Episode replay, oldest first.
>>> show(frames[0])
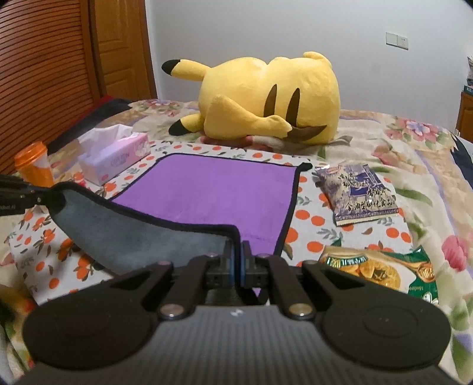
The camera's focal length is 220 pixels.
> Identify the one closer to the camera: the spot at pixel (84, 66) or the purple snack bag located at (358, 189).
The purple snack bag located at (358, 189).
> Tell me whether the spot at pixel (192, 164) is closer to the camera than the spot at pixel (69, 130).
Yep.
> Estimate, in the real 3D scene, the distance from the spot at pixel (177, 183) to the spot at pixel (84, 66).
~33.4 inches.
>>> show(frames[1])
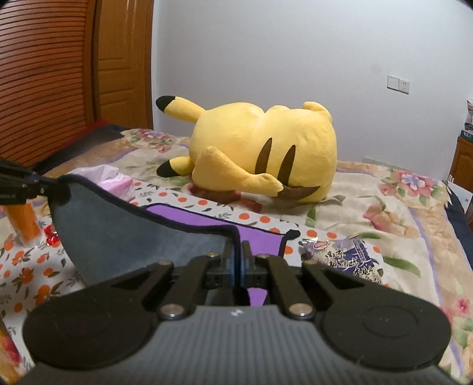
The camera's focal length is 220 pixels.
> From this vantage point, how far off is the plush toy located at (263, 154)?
~19.1 inches.
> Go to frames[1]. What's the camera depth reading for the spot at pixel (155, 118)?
~73.1 inches.
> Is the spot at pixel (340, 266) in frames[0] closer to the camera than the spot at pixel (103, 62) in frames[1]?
Yep.
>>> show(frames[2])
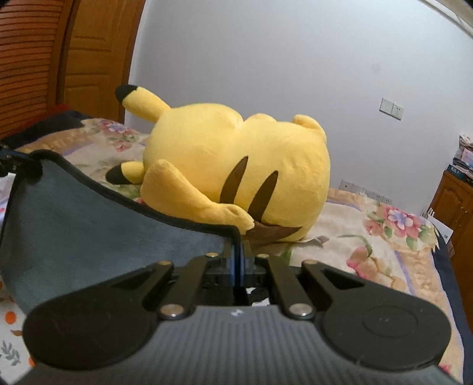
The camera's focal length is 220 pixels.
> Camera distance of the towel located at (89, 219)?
~6.2 inches.
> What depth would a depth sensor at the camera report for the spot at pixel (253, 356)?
~1.5 inches.
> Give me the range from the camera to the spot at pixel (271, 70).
~47.7 inches.
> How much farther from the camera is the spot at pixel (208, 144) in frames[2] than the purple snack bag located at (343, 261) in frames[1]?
3.5 inches.
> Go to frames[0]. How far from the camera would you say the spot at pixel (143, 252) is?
~6.8 inches.
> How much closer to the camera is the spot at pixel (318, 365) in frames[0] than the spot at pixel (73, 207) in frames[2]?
4.9 inches.
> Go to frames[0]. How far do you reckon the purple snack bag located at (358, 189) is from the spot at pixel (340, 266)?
~6.2 inches.
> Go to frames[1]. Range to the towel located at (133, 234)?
~6.7 inches.
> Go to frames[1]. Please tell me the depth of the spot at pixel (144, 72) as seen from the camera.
~61.4 inches.
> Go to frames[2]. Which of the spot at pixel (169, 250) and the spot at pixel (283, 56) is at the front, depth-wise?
The spot at pixel (169, 250).
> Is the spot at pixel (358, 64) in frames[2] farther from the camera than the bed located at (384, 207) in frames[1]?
Yep.
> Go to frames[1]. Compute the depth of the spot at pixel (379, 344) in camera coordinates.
~1.4 inches.
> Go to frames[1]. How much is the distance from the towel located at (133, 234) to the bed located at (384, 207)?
~23.2 inches.
